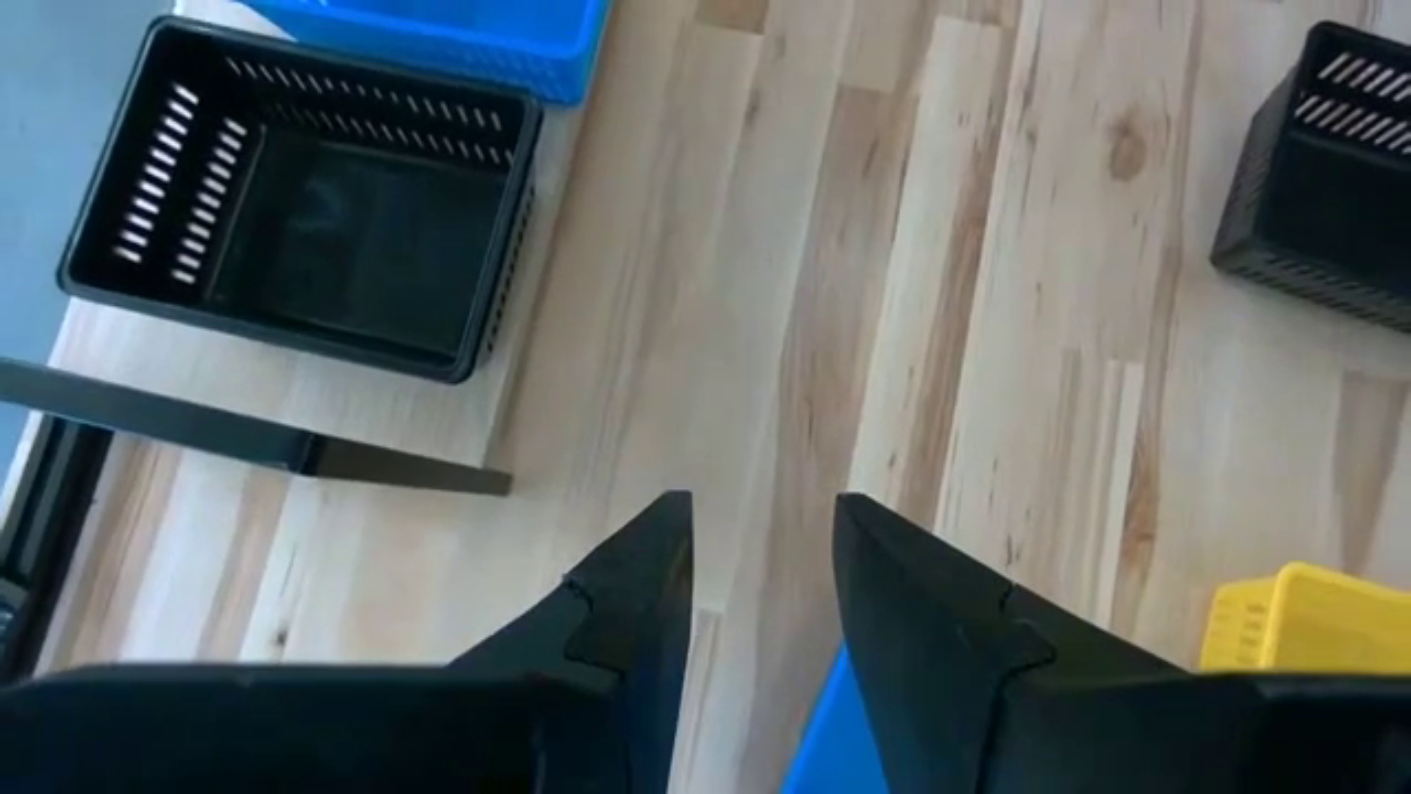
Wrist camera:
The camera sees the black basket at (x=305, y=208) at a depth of 341 millimeters.
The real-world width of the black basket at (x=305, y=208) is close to 116 millimeters.
